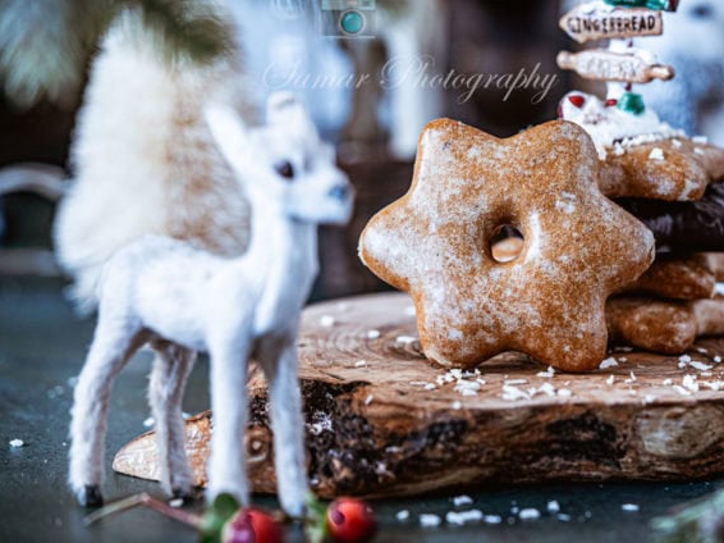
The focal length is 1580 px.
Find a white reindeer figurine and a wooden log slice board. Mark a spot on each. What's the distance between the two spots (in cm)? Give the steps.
White reindeer figurine: at (219, 313), depth ≈ 36.5 cm
Wooden log slice board: at (518, 406), depth ≈ 39.3 cm
Gap across the image ≈ 7.4 cm
Depth gap = 39.3 − 36.5 = 2.8 cm
Straight-line distance = √(gap across the image² + depth gap²) = √(7.4² + 2.8²) = 7.9 cm
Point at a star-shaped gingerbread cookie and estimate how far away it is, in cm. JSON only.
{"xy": [544, 263], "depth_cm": 41.4}
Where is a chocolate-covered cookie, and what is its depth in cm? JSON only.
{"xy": [693, 220], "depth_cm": 44.5}
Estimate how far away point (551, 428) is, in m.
0.397
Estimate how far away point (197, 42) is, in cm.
35.3
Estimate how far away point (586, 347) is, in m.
0.415
